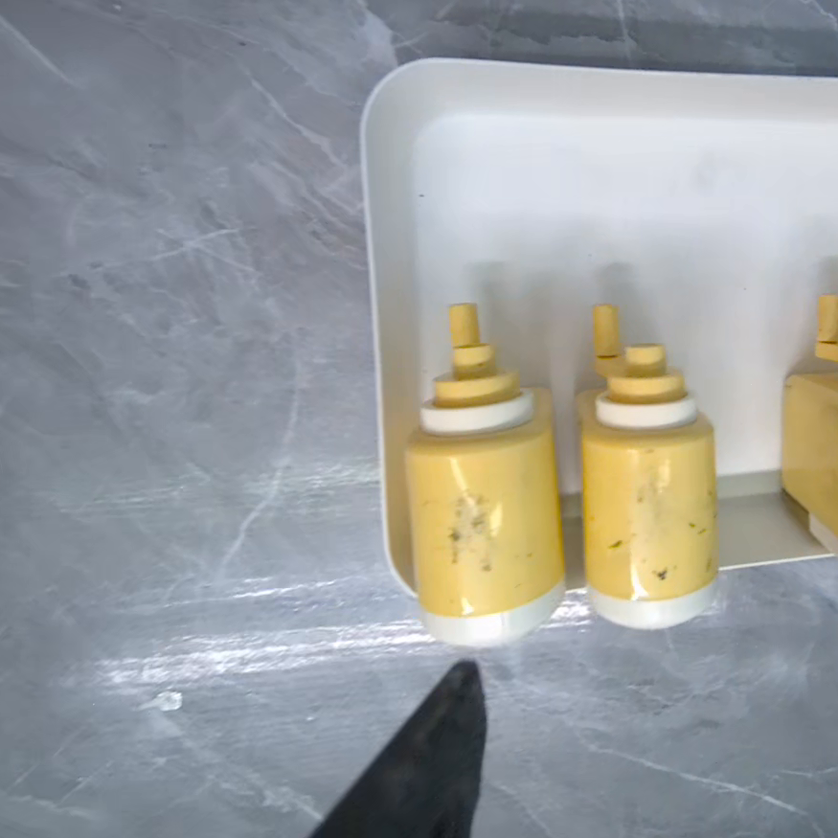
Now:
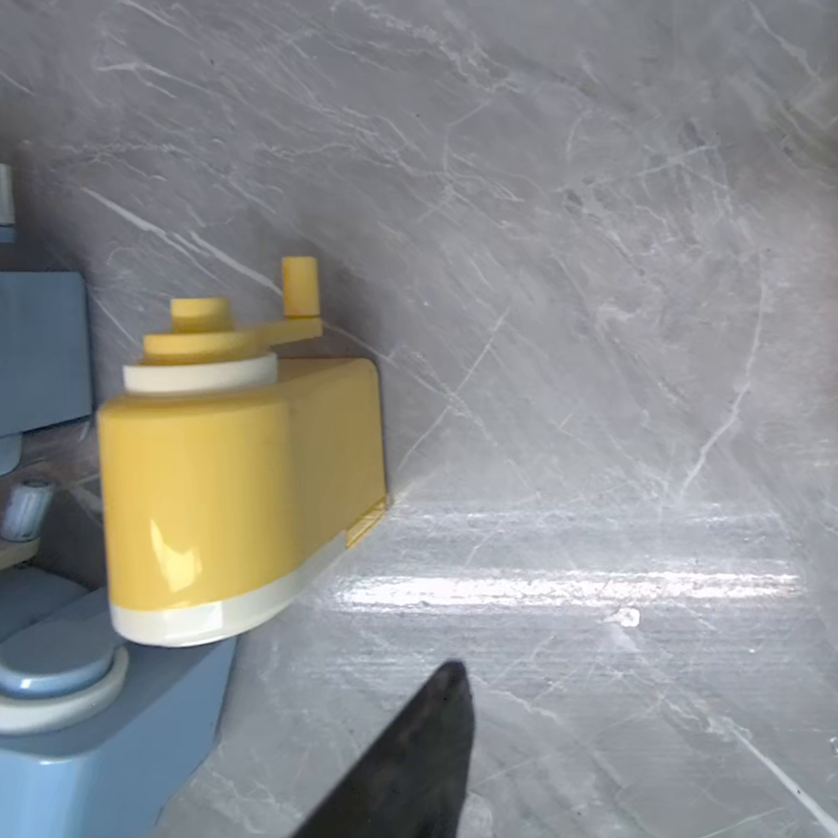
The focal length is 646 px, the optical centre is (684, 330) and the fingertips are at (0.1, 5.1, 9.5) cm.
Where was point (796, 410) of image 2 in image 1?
[341, 480]
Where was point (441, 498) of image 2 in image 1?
out of view
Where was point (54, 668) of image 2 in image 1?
out of view
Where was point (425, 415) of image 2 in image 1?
out of view
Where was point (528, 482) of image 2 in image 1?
[41, 574]
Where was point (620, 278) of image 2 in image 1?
[137, 361]
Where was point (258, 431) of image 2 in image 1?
out of view
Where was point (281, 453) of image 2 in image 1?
out of view
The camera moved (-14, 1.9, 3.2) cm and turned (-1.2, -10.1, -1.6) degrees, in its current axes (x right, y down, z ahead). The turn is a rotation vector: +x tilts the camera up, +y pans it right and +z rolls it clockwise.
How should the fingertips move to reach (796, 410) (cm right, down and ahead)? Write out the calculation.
Same point in image 1: (341, 480)
Lens distortion: small
With the camera's turn undone = (341, 480) rotated by (1.2, 10.1, 1.6) degrees = (473, 448)
Shift in x = 473 - 796 = -323 px
Pixels from centre = 473 - 684 = -211 px
Depth = (focal length · move right - pixels from centre · move ahead) / shift = (646 · (-14) - (-211) · 3.2) / (-323) = (-9044 - (-675.2)) / (-323) = -8368.8 / (-323) = 25.9 cm
Right of the camera ≈ 4.5 cm
Down from the camera ≈ 3.0 cm
Offset = (right, down, depth) - fingertips = (4.5, 3.0, 25.9) - (0.1, 5.1, 9.5) = (4.4, -2.1, 16.4) cm
Between the fingers? no
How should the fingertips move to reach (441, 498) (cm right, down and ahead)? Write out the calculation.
Same point in image 1: out of view, so can't triangulate
Depth ≈ 25.5 cm
Right of the camera ≈ -9.6 cm
Down from the camera ≈ 6.2 cm
Offset = (right, down, depth) - fingertips = (-9.6, 6.2, 25.5) - (0.1, 5.1, 9.5) = (-9.7, 1.1, 16.0) cm
Between the fingers? no
